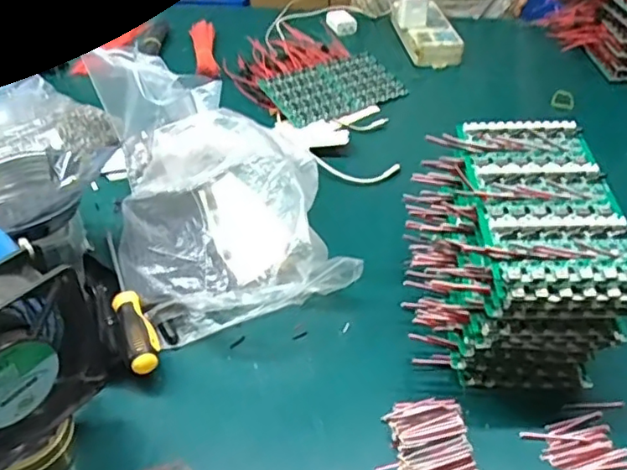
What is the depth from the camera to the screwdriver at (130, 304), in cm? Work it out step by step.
Edges: (109, 231), (144, 375)
Real size across the line of sight ≈ 13.3 cm
Size in pixels = √((144 − 109)² + (375 − 231)²) = 148 px
Focal length ≈ 590 px
Depth = focal length × real size / size in pixels = 590 × 13.3 / 148 = 53.0 cm
